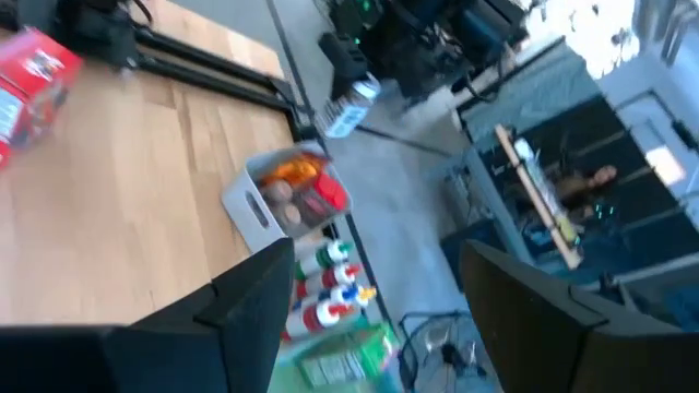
Prompt: Calculate the gripper-frame translation, excluding approach, that aligns the gripper with the red box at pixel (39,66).
Response: You'd go 271 millimetres to the left and 53 millimetres up.

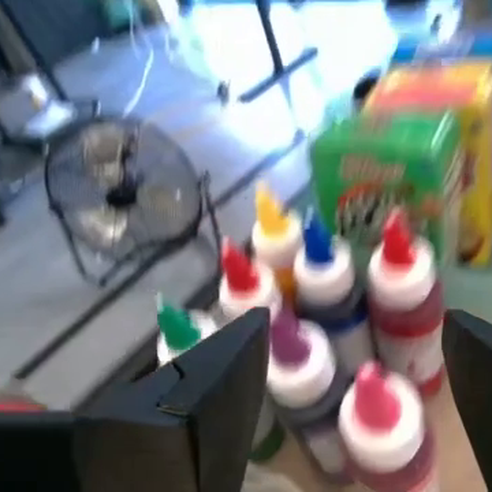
Prompt: Calculate the gripper-frame translation, excluding approach, that aligns the gripper with the pink-capped bottle at pixel (387,439).
Response: You'd go 13 millimetres to the right and 48 millimetres down.

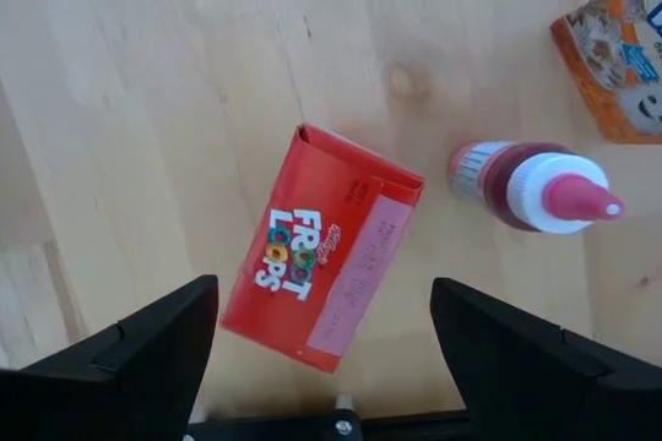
Prompt: Calculate the gripper-frame translation, excluding approach, that aligns the gripper with the box at pixel (614,36).
Response: You'd go 131 millimetres to the right and 74 millimetres up.

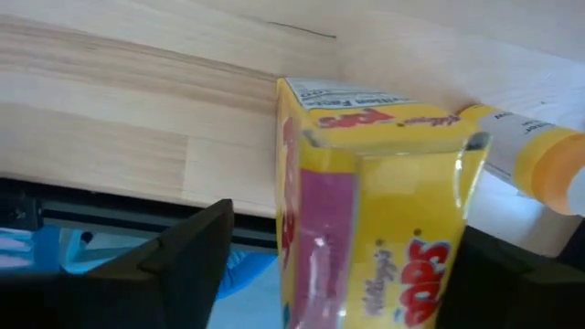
Prompt: Calculate the gripper-frame translation, excluding approach, that aligns the gripper with the bottle at pixel (537,153).
Response: You'd go 97 millimetres to the right and 14 millimetres up.

